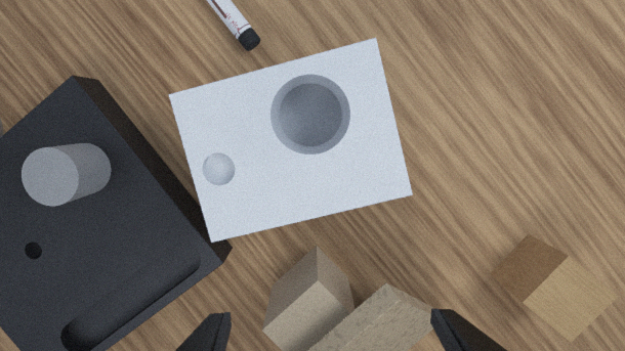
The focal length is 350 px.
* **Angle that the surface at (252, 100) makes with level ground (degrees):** 0 deg
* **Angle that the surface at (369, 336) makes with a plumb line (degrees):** 47 deg
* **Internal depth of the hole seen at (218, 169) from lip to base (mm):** 6 mm
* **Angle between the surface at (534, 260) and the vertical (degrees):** 0 deg
